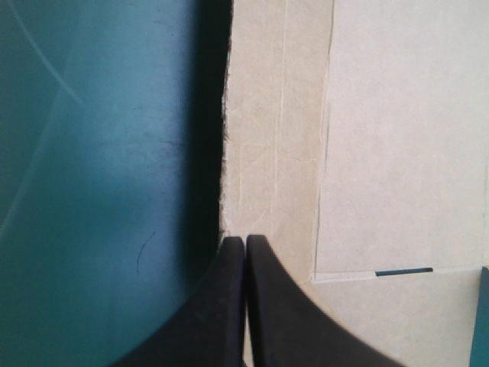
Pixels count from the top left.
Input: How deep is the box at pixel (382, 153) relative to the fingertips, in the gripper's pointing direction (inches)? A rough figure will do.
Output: 6 in
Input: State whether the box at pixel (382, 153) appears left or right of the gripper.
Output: Right
